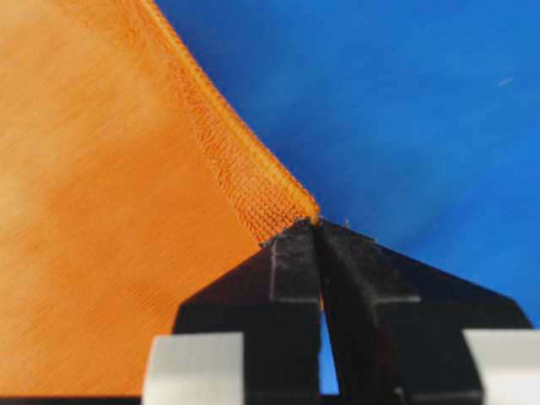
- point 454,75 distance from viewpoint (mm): 222
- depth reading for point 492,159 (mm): 215
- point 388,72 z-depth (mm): 224
